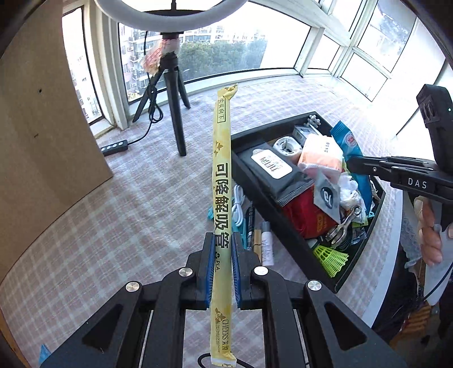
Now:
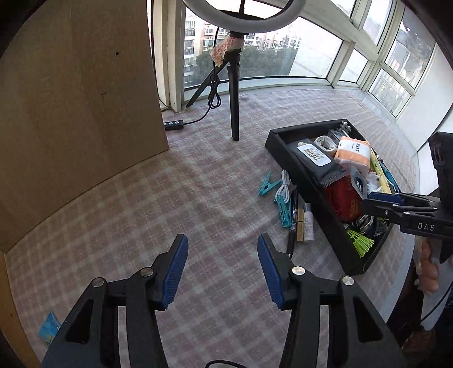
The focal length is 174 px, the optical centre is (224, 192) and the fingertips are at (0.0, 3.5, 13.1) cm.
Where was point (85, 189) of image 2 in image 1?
[44, 227]
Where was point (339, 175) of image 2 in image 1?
[302, 187]
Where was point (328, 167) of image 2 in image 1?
[288, 179]
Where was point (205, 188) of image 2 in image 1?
[149, 217]
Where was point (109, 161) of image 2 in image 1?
[59, 198]
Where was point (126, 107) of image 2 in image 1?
[60, 144]
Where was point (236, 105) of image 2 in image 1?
[178, 116]
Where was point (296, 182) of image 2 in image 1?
[251, 198]
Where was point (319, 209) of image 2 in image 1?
[280, 227]
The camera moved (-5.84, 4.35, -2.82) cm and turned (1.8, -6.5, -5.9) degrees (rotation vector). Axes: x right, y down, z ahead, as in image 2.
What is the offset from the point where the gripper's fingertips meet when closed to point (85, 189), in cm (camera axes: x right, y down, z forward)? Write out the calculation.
Same point in image 1: (44, 227)
Lens distortion: too large to triangulate
Depth ≈ 23.4 cm
Right of the camera ≈ -24.4 cm
Down from the camera ≈ -0.5 cm
From the fingertips = (right, down, depth) - fingertips = (-24.4, -0.5, 23.4) - (0.0, 3.5, 13.1) = (-24.4, -4.0, 10.3) cm
Between the fingers? no
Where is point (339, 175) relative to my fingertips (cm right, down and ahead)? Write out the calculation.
Same point in image 1: (302, 187)
Lens distortion: too large to triangulate
Depth ≈ 25.8 cm
Right of the camera ≈ 20.5 cm
Down from the camera ≈ -3.0 cm
From the fingertips = (right, down, depth) - fingertips = (20.5, -3.0, 25.8) - (0.0, 3.5, 13.1) = (20.5, -6.5, 12.7) cm
Between the fingers? no
